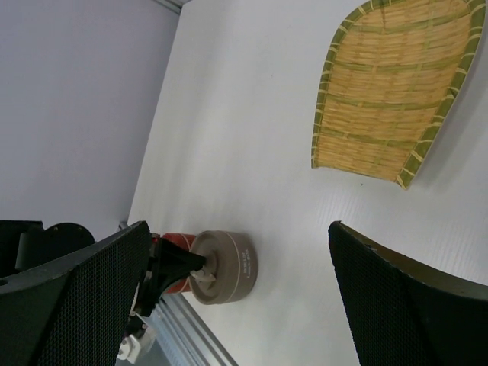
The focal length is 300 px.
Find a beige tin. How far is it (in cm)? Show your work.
Location: (225, 267)
Edge pixels: (223, 231), (223, 303)
Apparent size = 303 - 231 = 72 px
Actual size ≈ 10.9 cm
Depth = focal length · actual size / apparent size = 300 · 10.9 / 72 = 45.4 cm
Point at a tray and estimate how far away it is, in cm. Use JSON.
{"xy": [396, 91], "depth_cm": 33.4}
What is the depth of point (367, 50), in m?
0.366
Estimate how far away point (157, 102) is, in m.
0.991
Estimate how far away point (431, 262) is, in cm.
28.8
